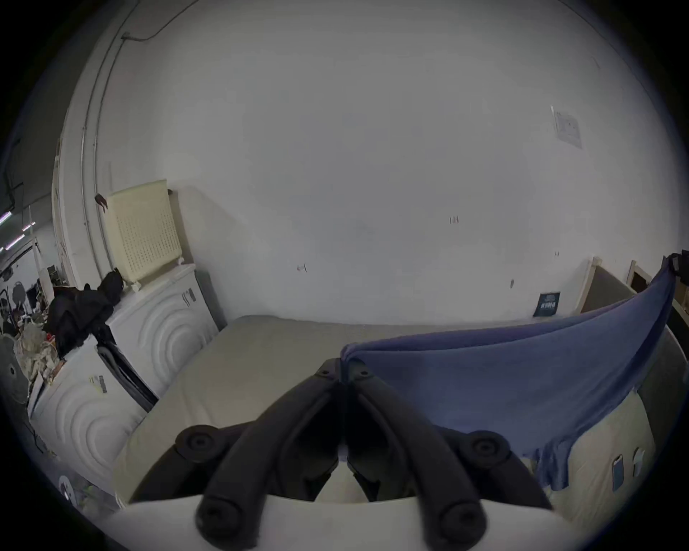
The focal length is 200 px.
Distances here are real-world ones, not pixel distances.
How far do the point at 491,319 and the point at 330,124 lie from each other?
108.7cm

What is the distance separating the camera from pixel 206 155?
717 millimetres

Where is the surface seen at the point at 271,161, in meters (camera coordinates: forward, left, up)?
(0.698, 0.296, 0.462)

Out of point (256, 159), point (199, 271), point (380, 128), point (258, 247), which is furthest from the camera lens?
point (199, 271)

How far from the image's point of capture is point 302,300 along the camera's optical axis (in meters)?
0.949

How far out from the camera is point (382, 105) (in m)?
0.544

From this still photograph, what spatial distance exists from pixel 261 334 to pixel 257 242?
42.4 cm

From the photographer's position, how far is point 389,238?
75.3 centimetres

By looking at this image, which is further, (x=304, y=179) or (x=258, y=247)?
(x=258, y=247)

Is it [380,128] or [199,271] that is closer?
[380,128]

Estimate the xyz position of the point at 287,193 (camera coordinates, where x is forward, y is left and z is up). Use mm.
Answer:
(746, 226, 331)

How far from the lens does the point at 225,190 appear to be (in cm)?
78.3

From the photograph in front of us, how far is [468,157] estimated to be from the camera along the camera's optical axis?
22.23 inches

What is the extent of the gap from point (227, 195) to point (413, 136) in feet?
2.690

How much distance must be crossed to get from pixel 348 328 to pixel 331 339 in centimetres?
10.2

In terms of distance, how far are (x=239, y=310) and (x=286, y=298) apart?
14.16 inches

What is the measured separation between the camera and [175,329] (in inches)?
28.66

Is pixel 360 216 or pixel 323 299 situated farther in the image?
pixel 323 299

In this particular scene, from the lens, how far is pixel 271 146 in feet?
2.197

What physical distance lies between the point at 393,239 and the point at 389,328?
0.395m

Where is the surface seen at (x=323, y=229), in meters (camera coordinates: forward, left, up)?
(0.784, 0.083, 0.187)

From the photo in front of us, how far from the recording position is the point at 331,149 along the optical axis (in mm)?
648

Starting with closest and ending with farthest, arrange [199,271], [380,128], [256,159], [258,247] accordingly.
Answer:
1. [380,128]
2. [256,159]
3. [258,247]
4. [199,271]
